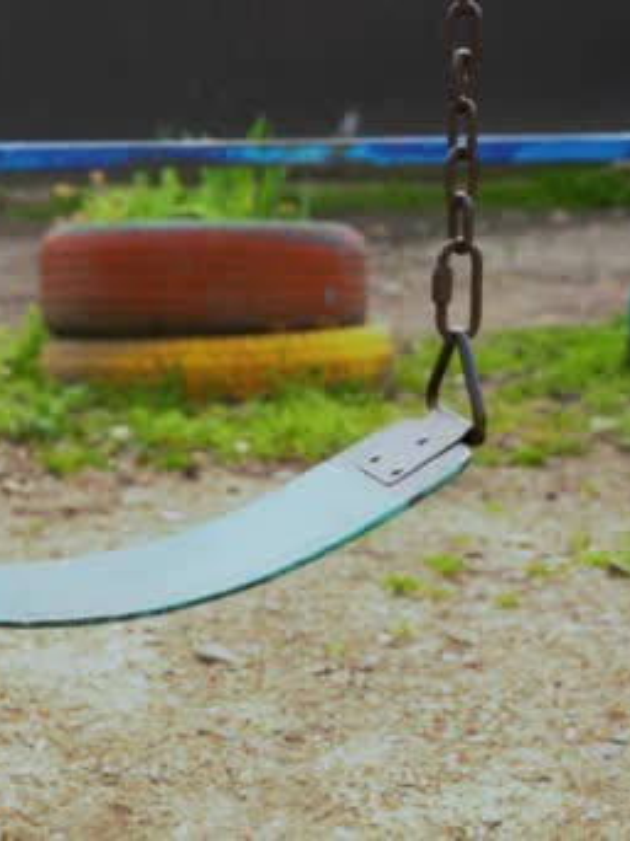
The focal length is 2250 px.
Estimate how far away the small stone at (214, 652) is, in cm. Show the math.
Opposite edges: (194, 655), (240, 658)
Real size: about 7.3 cm
Size in pixels = sqrt((240 - 194)^2 + (658 - 655)^2) = 46 px
Distance = focal length * real size / size in pixels = 2250 * 7.3 / 46 = 357.1 cm
